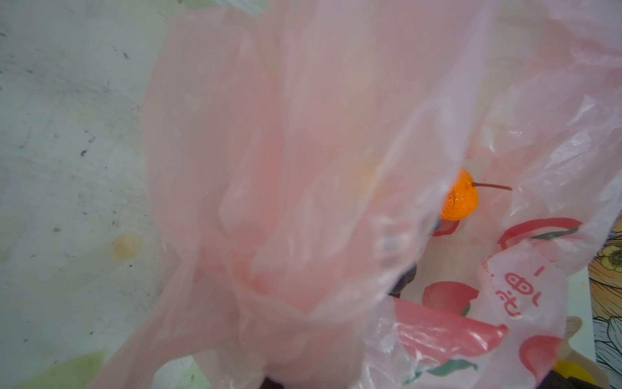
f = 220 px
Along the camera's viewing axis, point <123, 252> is 4.5 inches out.
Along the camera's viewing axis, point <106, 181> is 4.5 inches out.
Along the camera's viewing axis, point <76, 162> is 4.3 inches out.
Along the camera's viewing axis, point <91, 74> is 4.6 inches out.
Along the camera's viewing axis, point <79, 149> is 4.3 inches out.
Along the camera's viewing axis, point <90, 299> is 4.1 inches out.
